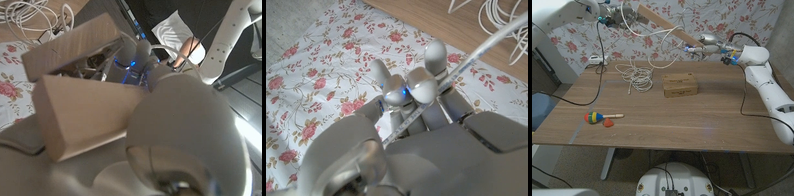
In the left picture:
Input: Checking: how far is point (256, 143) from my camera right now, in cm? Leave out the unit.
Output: 124.4
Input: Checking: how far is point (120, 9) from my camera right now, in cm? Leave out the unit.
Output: 185.9
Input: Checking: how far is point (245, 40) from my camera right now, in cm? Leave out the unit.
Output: 189.8
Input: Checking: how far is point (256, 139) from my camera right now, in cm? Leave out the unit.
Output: 126.3
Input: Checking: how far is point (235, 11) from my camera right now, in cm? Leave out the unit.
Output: 46.3
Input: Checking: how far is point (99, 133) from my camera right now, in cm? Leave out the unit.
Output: 6.0
